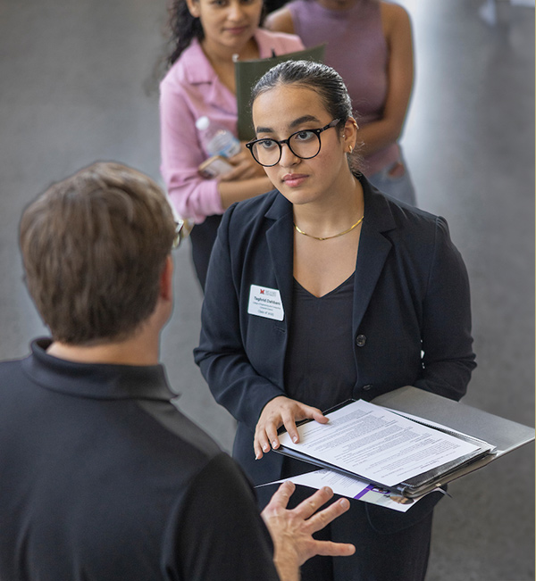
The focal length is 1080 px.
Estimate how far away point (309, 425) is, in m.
1.753
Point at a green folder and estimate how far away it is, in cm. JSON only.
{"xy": [255, 74], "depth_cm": 204.4}
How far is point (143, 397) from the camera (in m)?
1.383
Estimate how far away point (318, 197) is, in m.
1.800
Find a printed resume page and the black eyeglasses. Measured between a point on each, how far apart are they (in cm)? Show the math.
Printed resume page: pixel (377, 444), depth ≈ 167.2 cm
Black eyeglasses: pixel (294, 142), depth ≈ 176.2 cm
Gap across the image ≈ 49.7 cm
Depth gap = 176.2 - 167.2 = 9.0 cm
Distance = sqrt(gap across the image^2 + depth gap^2) = sqrt(49.7^2 + 9.0^2) = 50.5 cm
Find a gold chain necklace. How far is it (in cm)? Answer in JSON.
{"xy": [334, 235], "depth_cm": 186.0}
